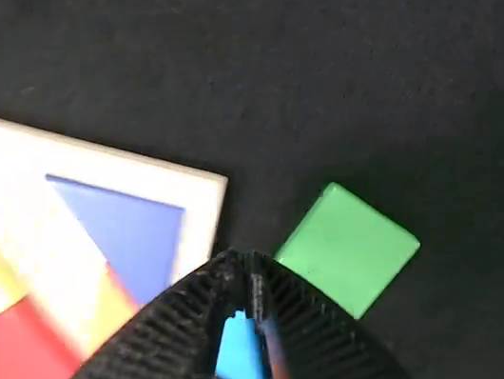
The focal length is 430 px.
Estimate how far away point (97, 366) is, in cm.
8.6
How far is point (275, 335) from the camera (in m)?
0.100
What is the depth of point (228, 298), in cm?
11.8
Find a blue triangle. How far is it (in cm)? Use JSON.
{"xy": [135, 230], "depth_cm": 14.8}
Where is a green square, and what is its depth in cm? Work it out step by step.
Pixel: (348, 249)
Edge pixels: (304, 218), (390, 281)
Span in pixels = √((390 - 304)² + (281 - 218)²) = 107 px
Actual span ≈ 3.6 cm
Depth = focal length · actual span / span in pixels = 430 · 3.6 / 107 = 14.5 cm
